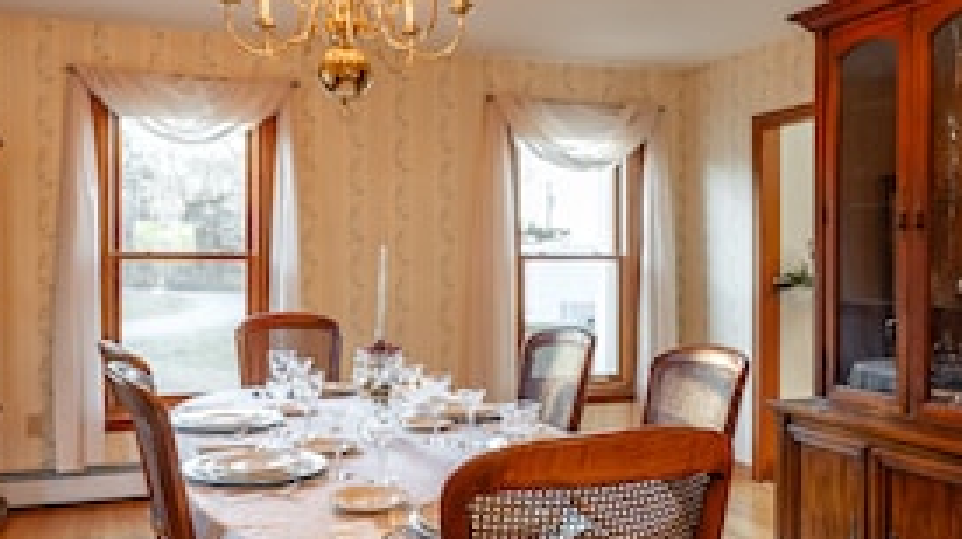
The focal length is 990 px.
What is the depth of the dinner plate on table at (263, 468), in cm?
230.1
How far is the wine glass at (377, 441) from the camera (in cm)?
274.8
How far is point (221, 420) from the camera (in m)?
2.939
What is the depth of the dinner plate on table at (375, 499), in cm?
207.2
